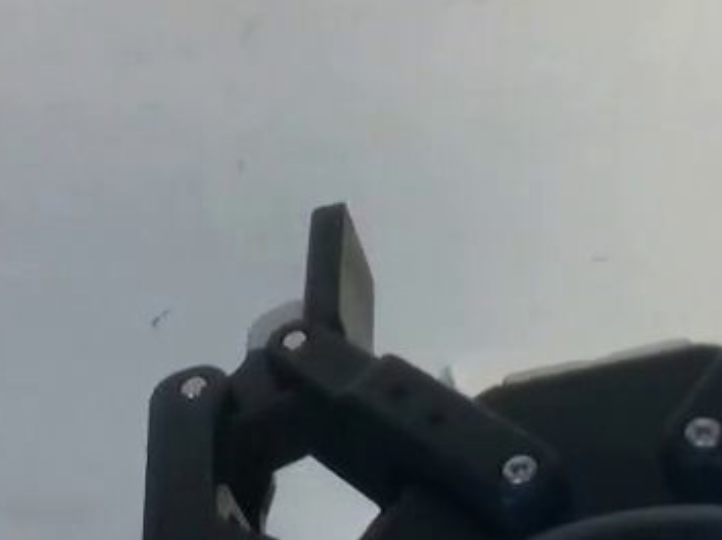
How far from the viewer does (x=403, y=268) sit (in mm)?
622

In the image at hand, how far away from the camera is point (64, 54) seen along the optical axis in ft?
1.820

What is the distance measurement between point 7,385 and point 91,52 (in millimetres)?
222

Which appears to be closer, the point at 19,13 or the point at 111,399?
the point at 19,13

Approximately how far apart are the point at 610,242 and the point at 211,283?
20.1 cm

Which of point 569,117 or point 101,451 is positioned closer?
point 569,117

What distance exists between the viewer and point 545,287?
24.60 inches

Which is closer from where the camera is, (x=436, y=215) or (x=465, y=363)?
(x=436, y=215)

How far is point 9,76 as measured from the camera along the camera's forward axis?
1.849ft

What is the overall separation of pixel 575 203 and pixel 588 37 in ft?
0.285

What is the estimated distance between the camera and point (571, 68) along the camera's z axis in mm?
547

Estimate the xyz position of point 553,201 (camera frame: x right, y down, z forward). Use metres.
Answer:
(0.091, -0.033, 0.591)

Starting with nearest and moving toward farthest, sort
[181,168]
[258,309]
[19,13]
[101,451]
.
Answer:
1. [19,13]
2. [181,168]
3. [258,309]
4. [101,451]

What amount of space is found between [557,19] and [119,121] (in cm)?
20.1

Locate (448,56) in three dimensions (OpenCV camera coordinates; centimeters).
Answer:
(3.8, -9.2, 54.5)

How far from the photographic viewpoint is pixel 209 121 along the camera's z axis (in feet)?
1.881

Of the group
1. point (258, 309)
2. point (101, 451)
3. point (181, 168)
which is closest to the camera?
point (181, 168)

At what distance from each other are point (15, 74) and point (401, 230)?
0.189m

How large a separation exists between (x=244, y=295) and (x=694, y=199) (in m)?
0.228

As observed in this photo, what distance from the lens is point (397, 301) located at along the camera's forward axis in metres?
0.635

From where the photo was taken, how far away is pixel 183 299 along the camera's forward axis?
2.106 feet

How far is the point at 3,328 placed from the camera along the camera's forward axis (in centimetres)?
66.1

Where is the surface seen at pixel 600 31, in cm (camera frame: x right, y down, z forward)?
(10.2, -10.1, 53.5)
